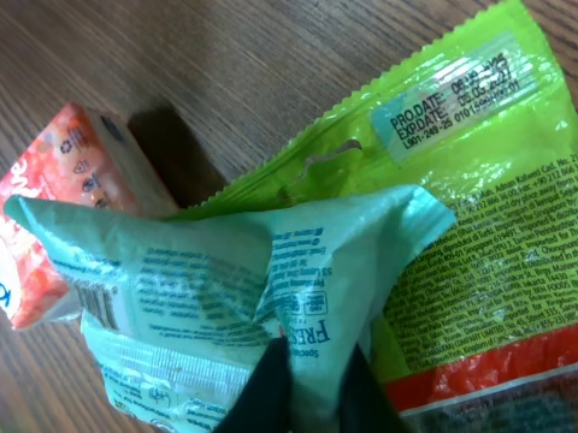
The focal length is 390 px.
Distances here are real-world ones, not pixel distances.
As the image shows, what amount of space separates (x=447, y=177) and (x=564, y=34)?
50 mm

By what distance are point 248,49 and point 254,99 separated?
0.058 ft

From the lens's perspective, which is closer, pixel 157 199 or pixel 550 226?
pixel 550 226

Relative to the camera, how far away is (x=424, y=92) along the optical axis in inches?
3.77

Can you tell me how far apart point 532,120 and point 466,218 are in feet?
0.090

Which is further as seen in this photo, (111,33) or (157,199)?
(111,33)

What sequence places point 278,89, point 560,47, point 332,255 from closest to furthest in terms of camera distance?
point 332,255
point 560,47
point 278,89

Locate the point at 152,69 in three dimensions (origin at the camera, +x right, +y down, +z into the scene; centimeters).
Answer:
(-5.3, -5.8, 15.6)

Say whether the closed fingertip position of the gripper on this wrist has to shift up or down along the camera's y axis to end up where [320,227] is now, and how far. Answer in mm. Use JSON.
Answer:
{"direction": "up", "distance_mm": 32}

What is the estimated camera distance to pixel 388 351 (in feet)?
0.331

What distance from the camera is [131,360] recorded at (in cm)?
10.3

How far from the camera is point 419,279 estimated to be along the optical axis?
9.8 cm

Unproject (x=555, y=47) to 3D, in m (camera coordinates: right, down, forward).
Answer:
(0.071, -0.045, 0.098)

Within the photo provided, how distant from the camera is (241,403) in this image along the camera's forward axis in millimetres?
63

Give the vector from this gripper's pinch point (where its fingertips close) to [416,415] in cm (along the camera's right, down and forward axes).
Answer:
(2.6, 1.6, 0.2)

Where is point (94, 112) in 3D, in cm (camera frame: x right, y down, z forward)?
(-7.0, -3.8, 14.5)

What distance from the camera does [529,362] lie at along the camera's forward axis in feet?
0.285

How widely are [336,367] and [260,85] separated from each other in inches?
3.87

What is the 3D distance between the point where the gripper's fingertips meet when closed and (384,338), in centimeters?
2.0

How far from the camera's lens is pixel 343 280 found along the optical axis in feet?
0.245

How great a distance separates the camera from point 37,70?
0.184 metres

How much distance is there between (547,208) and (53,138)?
151 mm

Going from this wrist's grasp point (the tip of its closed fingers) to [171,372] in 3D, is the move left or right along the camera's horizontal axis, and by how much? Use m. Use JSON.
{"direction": "left", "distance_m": 0.035}

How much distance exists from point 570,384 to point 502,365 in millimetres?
14

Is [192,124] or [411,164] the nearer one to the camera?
[411,164]

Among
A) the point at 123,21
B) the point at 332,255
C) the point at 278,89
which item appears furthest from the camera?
the point at 123,21

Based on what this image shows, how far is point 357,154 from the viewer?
106mm
